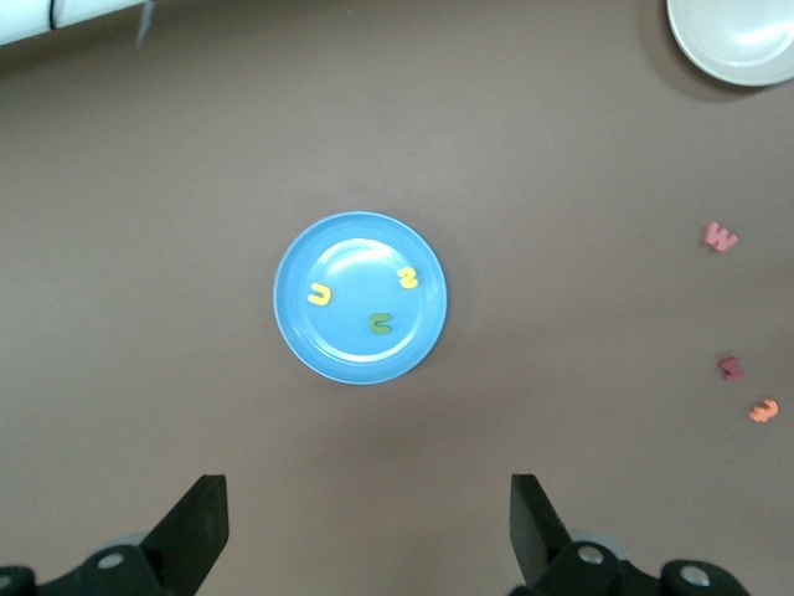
Quick one: is the blue plate under 30 cm wide?
Answer: Yep
Camera distance of the blue plate (cm)?
Answer: 56.5 cm
